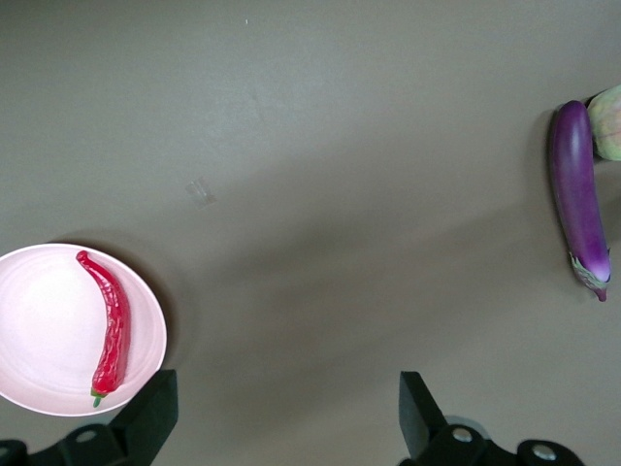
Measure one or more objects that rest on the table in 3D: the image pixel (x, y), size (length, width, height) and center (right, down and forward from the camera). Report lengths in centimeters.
- purple eggplant: [571, 156], [23.0, 4.2, 3.5], [30.1, -2.8, 42.4] cm

